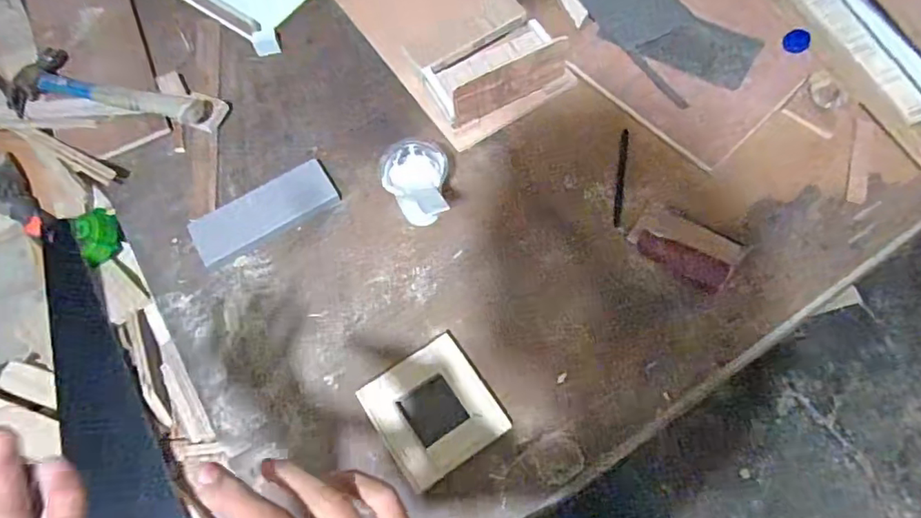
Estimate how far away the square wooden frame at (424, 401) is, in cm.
54.9
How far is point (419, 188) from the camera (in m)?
0.58
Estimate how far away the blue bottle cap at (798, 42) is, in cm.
70.2
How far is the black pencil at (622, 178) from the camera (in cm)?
65.1
